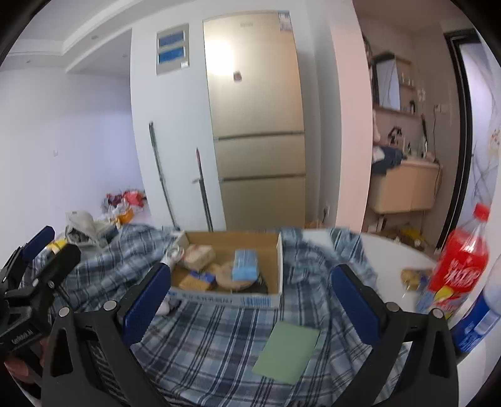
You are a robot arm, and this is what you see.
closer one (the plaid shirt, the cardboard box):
The plaid shirt.
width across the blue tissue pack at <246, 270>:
4.0 cm.
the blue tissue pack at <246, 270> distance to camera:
30.3 cm.
